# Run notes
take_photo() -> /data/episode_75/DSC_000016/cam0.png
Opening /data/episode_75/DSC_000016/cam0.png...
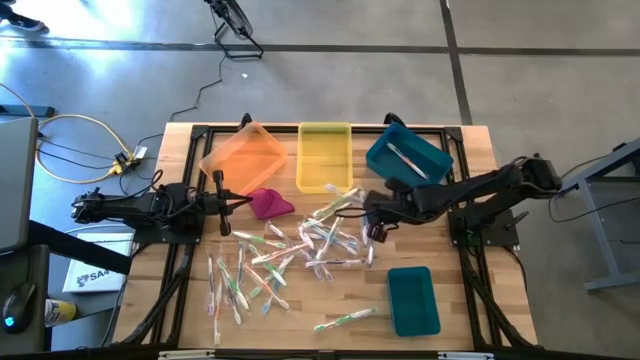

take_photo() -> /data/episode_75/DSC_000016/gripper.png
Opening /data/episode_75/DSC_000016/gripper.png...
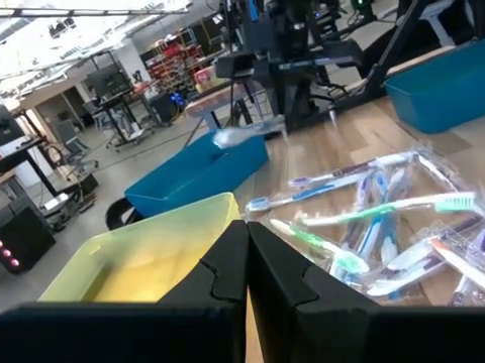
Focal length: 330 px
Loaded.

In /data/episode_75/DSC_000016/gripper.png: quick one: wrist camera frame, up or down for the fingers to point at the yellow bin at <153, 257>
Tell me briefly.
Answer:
The answer is down.
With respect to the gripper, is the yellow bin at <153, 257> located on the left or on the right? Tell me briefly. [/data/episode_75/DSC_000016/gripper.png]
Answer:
Left for the yellow bin at <153, 257>.
